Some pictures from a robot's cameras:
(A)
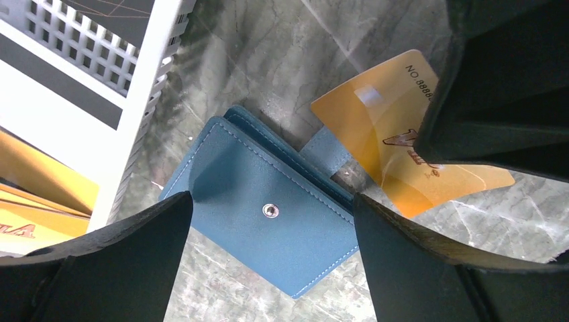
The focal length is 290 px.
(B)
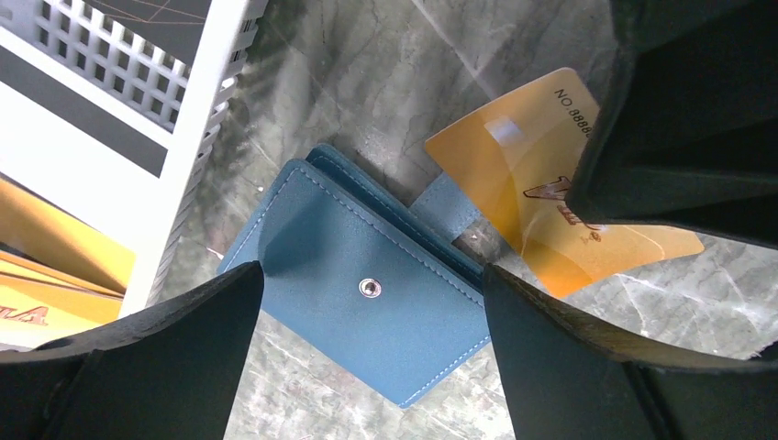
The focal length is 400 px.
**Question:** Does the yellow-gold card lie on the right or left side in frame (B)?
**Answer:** Right.

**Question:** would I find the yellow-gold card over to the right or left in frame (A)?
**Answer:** Right.

